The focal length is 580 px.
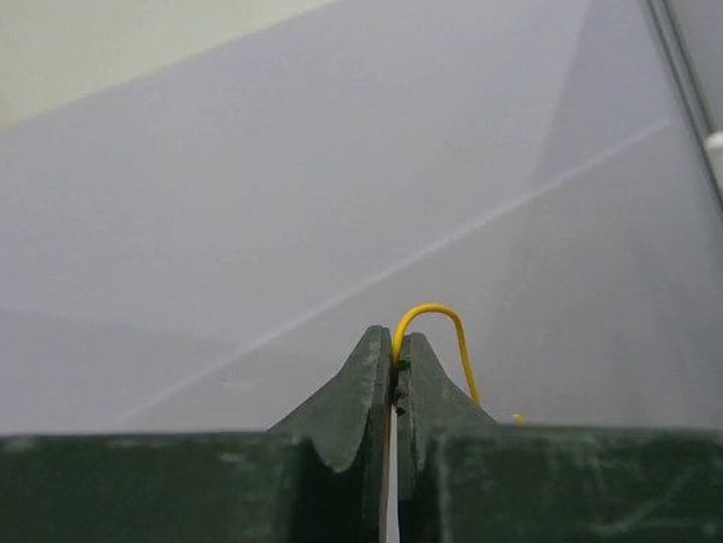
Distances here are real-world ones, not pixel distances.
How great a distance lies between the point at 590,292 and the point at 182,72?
25.63 inches

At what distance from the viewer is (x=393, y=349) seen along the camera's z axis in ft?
0.42

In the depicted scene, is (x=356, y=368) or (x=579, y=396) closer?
(x=356, y=368)

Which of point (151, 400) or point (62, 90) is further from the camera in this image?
point (62, 90)

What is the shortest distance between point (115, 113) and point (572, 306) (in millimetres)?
675

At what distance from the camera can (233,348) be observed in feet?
2.36

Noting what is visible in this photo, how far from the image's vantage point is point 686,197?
92.9 cm

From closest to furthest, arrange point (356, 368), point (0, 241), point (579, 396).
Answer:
point (356, 368) → point (0, 241) → point (579, 396)

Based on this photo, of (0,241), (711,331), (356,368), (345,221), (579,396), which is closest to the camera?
(356,368)

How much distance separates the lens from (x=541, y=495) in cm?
3.2

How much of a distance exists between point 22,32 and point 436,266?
77.0 centimetres

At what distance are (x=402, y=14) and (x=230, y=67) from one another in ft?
0.81

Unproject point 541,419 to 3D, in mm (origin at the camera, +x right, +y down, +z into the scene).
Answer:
(273, 223, 855)

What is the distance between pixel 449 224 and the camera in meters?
0.80

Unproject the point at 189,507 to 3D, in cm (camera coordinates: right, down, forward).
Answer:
(-1.0, 1.3, 3.3)

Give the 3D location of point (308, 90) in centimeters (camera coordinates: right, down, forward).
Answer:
(-6.7, -23.0, 74.0)

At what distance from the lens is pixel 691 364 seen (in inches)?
37.07

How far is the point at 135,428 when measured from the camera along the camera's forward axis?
68.8 cm

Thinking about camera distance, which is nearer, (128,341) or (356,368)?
(356,368)

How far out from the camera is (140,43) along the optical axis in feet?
3.31

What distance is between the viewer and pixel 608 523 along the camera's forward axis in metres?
0.03

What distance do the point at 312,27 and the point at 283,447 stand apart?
2.543ft

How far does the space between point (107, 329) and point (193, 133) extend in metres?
0.25
